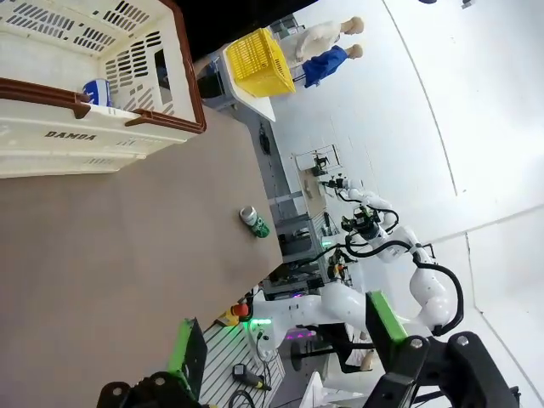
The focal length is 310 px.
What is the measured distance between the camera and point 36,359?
0.274 meters

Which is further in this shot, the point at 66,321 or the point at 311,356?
the point at 311,356

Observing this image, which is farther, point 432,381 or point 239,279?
point 239,279

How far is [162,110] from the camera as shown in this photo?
0.467 metres

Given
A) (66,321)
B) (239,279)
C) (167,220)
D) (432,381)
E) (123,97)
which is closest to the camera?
(432,381)

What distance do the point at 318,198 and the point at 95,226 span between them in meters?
2.543

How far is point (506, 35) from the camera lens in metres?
3.014

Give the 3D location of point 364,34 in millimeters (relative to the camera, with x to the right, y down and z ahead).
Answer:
(1414, -2549, 3810)

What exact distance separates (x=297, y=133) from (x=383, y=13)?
2301 mm

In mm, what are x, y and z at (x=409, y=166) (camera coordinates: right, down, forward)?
(1991, -619, 3962)

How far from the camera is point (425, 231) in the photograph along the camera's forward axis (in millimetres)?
4033

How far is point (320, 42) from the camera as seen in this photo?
7.153 feet

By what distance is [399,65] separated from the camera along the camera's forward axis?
12.259 feet

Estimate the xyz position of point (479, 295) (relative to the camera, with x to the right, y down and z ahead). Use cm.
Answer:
(330.1, 131.2, 385.0)

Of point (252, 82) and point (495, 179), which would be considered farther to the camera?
point (495, 179)

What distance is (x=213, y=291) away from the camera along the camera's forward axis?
748mm

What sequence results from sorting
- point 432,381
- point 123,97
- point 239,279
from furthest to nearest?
point 239,279
point 123,97
point 432,381

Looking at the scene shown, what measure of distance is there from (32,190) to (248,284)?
726 mm

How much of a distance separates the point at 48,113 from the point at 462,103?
4.653 meters

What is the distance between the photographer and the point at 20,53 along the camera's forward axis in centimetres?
32.7

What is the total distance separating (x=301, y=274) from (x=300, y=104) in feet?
8.481

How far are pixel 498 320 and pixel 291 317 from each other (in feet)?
13.019

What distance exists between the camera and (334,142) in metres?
4.253
